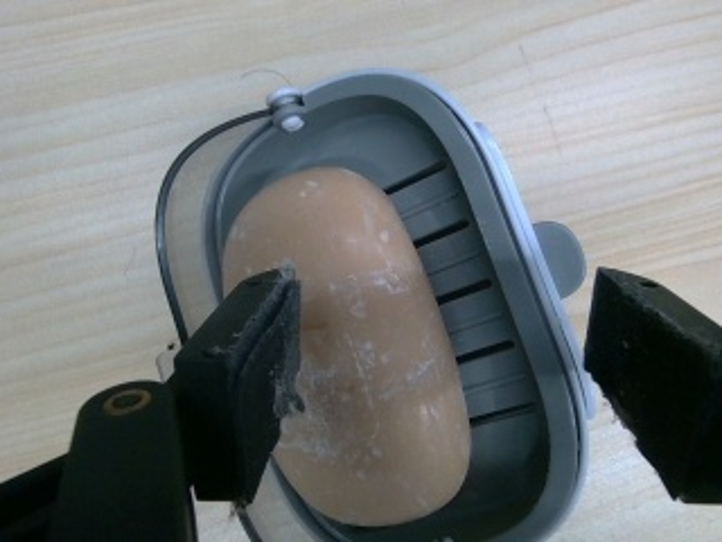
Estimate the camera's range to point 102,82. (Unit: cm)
17.9 cm
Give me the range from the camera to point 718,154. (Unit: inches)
7.0 in
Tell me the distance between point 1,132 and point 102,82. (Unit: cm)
3.8 cm
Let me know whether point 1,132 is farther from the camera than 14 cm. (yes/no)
yes
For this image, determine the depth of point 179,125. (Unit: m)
0.178 m
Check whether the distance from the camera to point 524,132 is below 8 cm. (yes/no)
no
